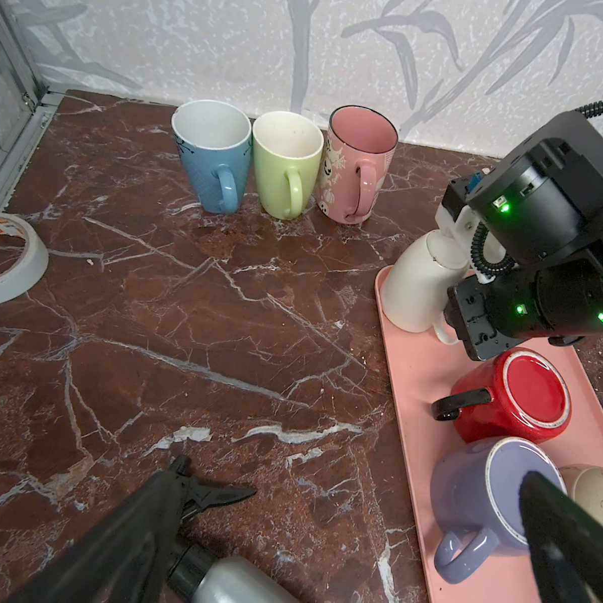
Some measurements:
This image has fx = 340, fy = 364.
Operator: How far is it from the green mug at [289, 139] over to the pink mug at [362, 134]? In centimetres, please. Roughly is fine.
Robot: Looks like 10 cm.
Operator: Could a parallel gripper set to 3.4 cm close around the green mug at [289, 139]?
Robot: No.
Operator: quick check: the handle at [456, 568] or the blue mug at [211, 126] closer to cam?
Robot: The handle is closer.
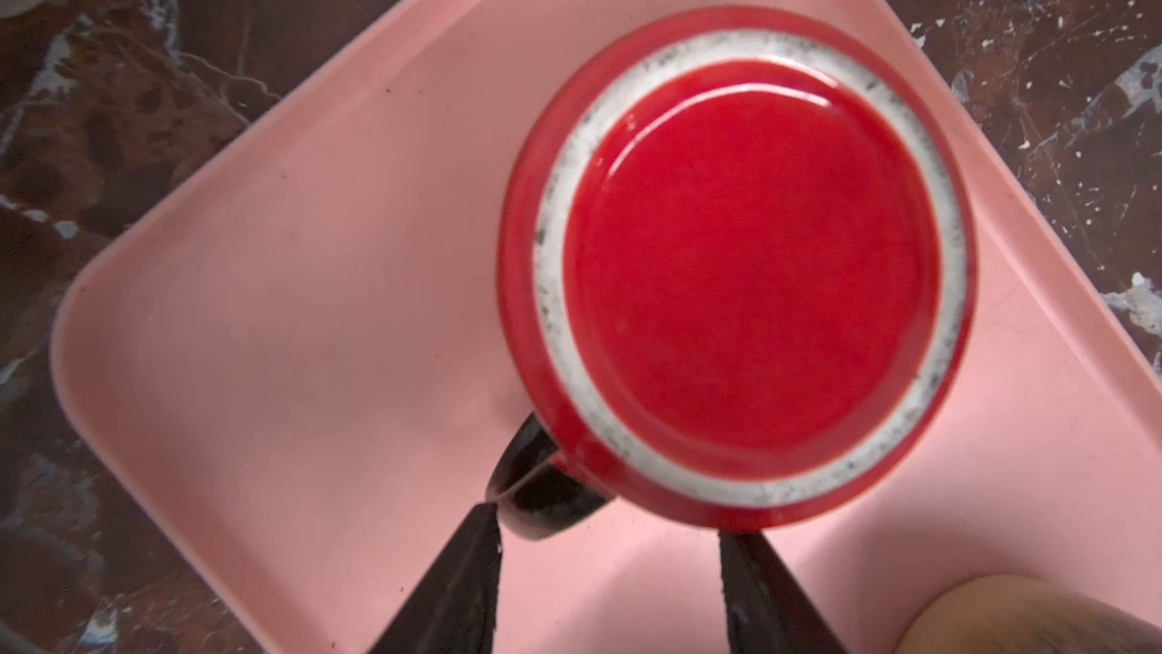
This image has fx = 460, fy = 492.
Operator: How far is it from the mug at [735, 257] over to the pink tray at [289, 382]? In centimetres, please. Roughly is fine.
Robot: Looks like 15 cm.
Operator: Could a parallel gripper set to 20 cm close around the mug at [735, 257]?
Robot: Yes.
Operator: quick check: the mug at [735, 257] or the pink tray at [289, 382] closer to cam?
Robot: The mug is closer.
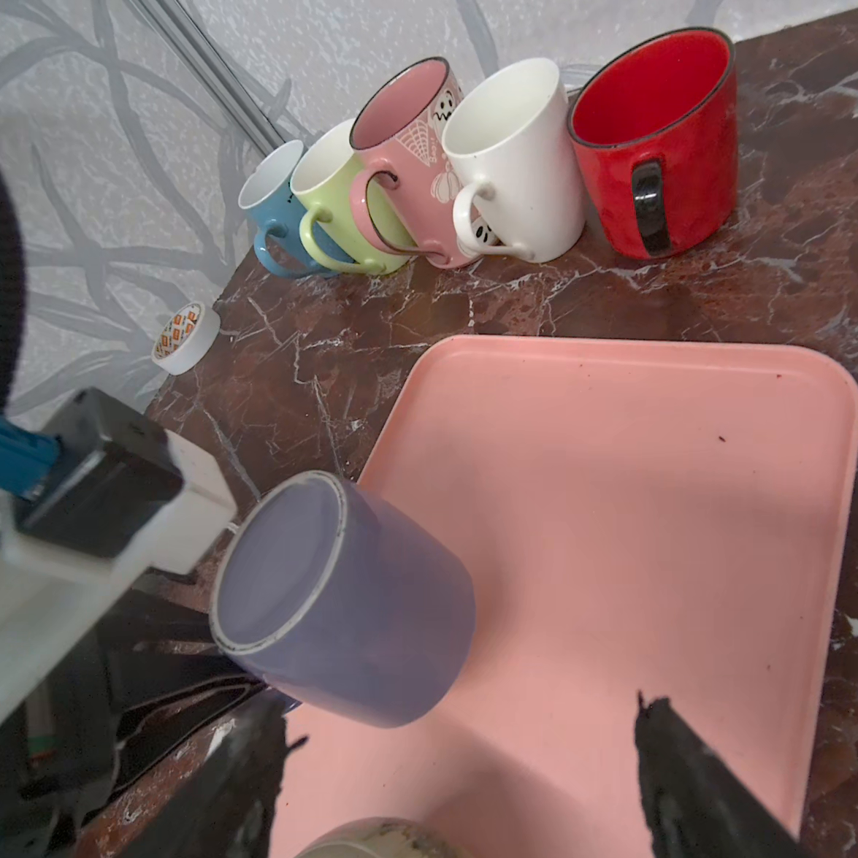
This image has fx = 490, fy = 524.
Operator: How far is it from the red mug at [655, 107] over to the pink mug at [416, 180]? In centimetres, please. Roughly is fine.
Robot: Looks like 16 cm.
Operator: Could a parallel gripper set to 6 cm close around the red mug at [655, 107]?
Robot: No.
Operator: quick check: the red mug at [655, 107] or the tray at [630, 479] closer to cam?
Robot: The tray is closer.
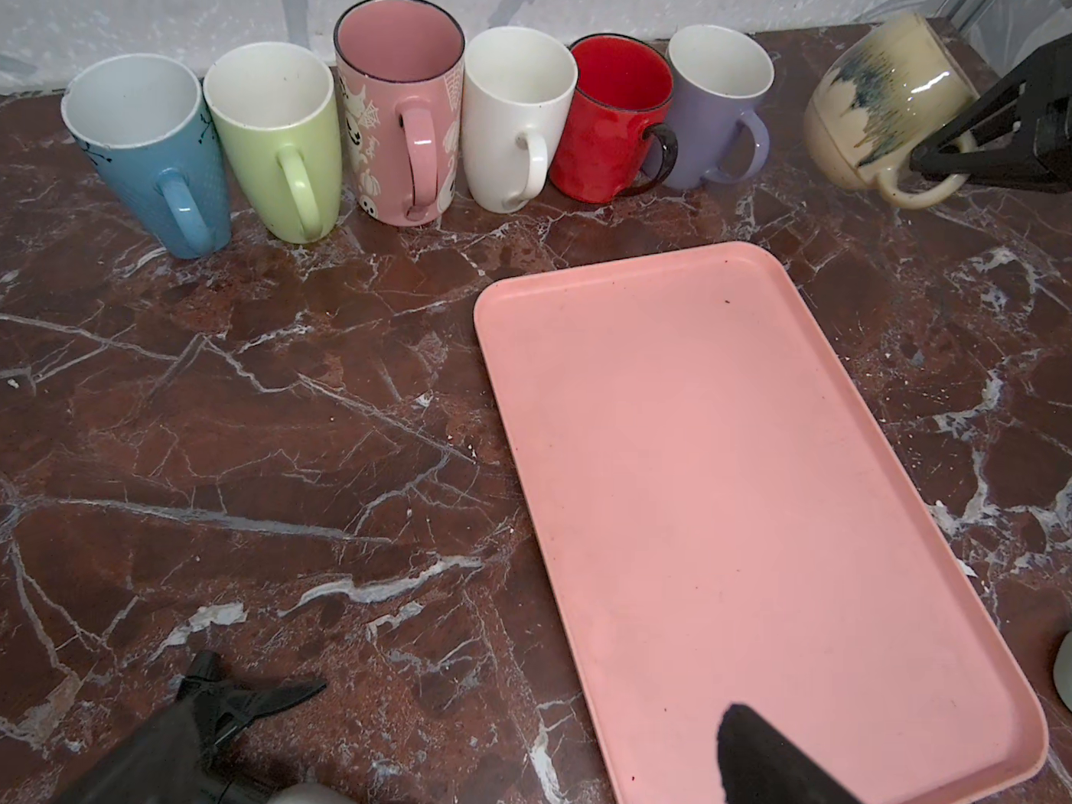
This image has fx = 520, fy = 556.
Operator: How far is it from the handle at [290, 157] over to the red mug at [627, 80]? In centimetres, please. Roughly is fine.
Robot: Looks like 29 cm.
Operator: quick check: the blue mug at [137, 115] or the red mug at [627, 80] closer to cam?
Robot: The blue mug is closer.
